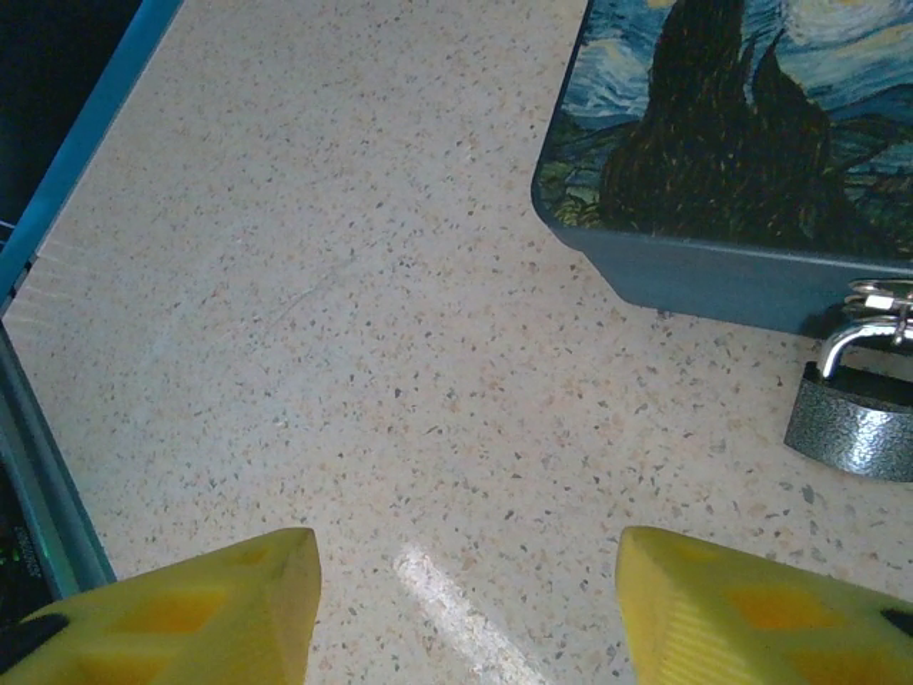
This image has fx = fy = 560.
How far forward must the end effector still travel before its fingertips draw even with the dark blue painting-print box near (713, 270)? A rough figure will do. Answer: 0.06 m
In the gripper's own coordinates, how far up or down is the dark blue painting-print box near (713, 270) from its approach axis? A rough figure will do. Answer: Up by 0.03 m
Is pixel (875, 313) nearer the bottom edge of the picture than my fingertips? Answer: No
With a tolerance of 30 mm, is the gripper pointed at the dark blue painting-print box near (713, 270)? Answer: No
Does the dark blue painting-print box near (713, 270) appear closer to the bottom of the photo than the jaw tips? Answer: No
